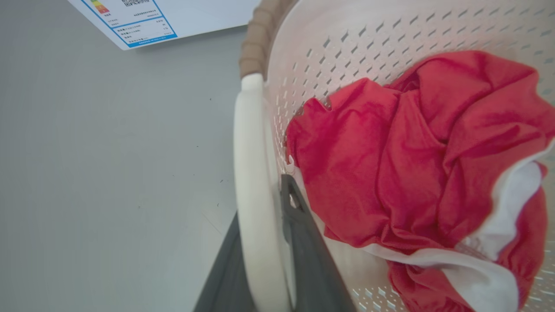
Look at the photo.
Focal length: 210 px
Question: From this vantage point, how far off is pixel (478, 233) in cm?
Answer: 15

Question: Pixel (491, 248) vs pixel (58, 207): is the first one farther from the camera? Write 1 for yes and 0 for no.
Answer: 0

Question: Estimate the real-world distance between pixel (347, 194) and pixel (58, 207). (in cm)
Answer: 31

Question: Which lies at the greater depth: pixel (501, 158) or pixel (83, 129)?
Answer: pixel (83, 129)

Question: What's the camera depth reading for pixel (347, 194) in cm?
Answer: 18

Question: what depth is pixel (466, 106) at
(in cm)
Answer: 16

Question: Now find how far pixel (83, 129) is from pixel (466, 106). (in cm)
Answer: 37

